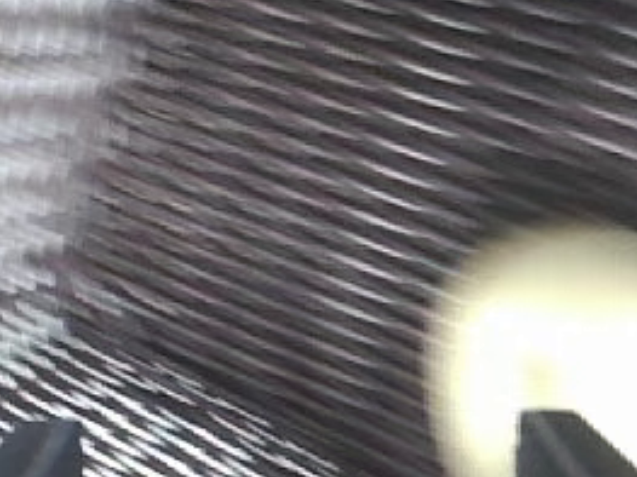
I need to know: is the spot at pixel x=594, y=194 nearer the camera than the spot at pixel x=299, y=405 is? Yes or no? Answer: yes
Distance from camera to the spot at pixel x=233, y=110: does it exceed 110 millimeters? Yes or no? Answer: yes
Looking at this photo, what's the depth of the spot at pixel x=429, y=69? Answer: Close to 233 millimeters.
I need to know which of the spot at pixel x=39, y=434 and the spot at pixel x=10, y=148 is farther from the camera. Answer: Farther: the spot at pixel x=10, y=148
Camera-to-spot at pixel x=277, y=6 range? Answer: It's 245 millimeters away.
